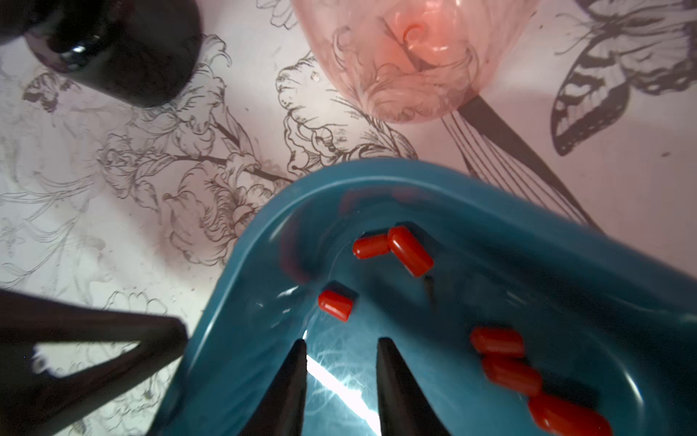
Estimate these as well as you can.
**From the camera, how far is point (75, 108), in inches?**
8.5 inches

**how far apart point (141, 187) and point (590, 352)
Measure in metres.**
0.274 metres

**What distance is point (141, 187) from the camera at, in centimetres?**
18.5 centimetres

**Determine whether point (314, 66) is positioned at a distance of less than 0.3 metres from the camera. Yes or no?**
yes

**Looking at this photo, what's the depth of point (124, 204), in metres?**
0.190 metres

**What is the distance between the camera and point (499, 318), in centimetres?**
10.5 centimetres

